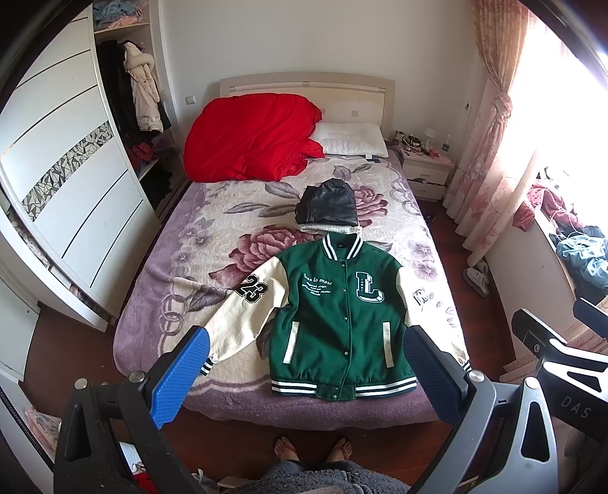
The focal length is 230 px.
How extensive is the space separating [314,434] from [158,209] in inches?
108.43

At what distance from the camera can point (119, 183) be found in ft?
4.82

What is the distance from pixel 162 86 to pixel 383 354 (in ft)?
10.73

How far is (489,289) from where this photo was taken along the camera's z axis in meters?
1.74

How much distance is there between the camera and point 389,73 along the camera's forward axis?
1.68 m

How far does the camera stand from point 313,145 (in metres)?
1.83

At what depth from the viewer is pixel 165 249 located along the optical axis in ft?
4.29

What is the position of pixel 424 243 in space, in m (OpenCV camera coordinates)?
(0.729, -0.095, 1.325)

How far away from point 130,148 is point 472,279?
3.60 metres

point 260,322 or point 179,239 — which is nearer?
point 260,322

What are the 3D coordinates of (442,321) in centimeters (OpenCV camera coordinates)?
(67.0, 31.0, 98.9)

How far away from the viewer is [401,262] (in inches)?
47.83

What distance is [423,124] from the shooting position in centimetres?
205.0

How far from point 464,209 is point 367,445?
2.31 m

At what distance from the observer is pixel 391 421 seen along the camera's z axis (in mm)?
791

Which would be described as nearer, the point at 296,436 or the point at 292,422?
the point at 292,422

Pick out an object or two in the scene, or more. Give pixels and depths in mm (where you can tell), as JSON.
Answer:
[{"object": "bed", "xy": [197, 247], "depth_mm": 1303}, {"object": "wardrobe", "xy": [72, 182]}, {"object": "white pillow", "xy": [351, 138], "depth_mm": 1938}, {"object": "folded black leather garment", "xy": [326, 207], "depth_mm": 1273}, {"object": "red duvet", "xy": [246, 137], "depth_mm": 1611}, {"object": "green varsity jacket", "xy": [338, 315], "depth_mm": 982}]

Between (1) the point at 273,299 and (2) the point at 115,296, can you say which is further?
(2) the point at 115,296
